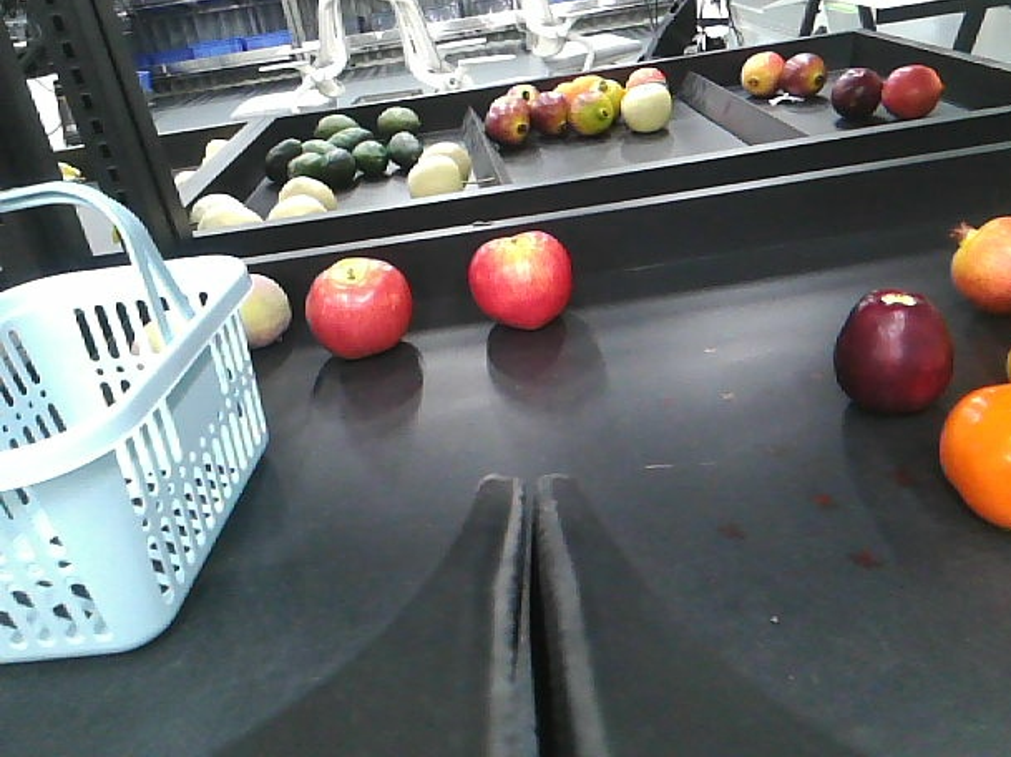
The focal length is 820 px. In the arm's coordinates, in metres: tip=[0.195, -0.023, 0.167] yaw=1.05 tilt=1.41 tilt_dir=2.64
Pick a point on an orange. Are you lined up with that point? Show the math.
Orange: pixel (1006, 457)
Where the gripper would land, going straight down: below the picture
Error right in the picture ≈ 0.242 m
Error up in the picture ≈ 0.262 m
Picture right, in the arm's axes = (cos(yaw), sin(yaw)) = (cos(1.05), sin(1.05)) = (0.498, 0.867)
Picture up, in the arm's axes = (-sin(yaw), cos(yaw)) = (-0.867, 0.498)
Move = error right × picture right + error up × picture up = 0.242 × (0.498, 0.867) + 0.262 × (-0.867, 0.498) = (-0.107, 0.340) m
Goal = tip + move = (0.195, -0.023) + (-0.107, 0.340) = (0.088, 0.317) m
Distance to move = √((-0.107)² + 0.340²) = 0.356 m
Lined up (within 0.02 m)? 0.356 ≥ 0.02, so no
